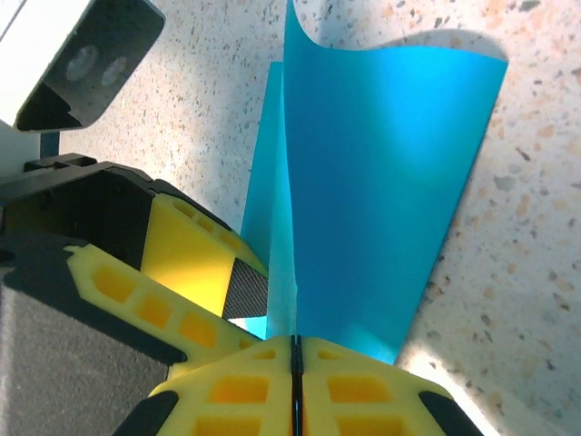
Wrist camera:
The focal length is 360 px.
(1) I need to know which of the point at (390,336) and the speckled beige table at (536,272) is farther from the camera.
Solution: The point at (390,336)
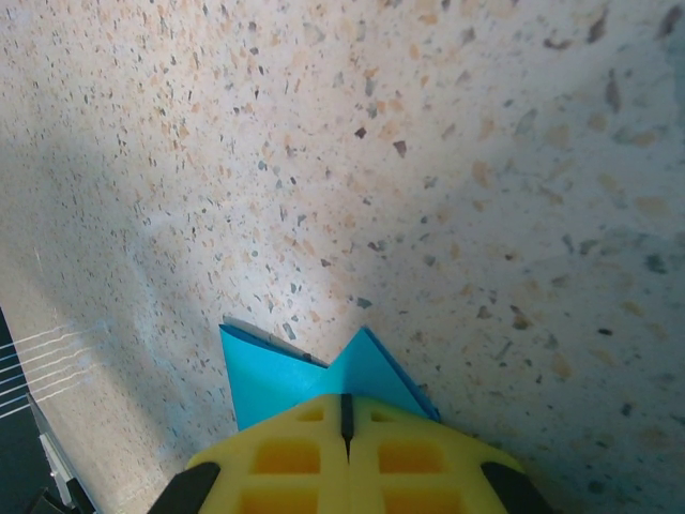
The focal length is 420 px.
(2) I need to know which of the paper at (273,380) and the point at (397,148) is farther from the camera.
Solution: The paper at (273,380)
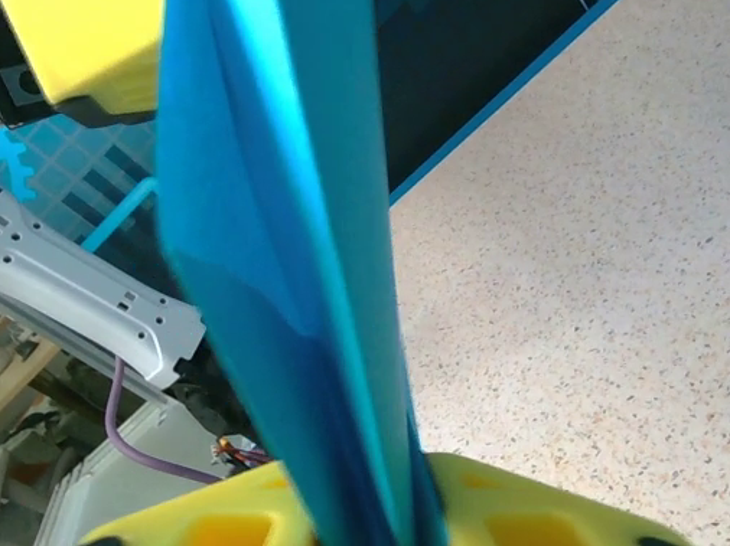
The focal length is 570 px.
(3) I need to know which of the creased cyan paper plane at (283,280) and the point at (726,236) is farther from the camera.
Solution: The point at (726,236)
